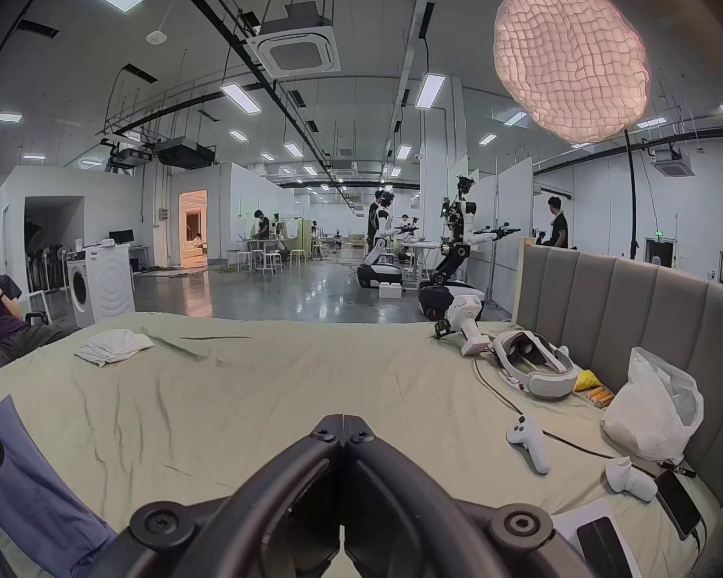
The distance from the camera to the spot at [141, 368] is 20.4 in.
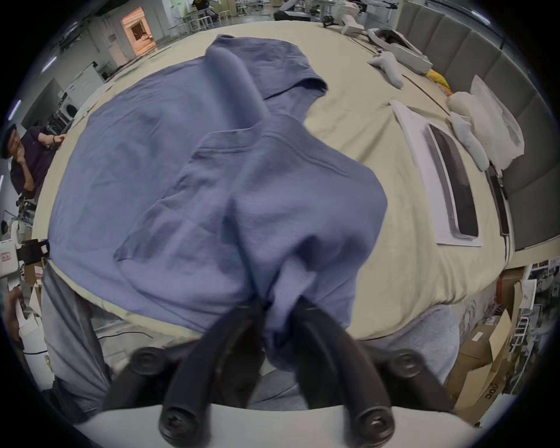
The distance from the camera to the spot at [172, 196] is 4.5 in.
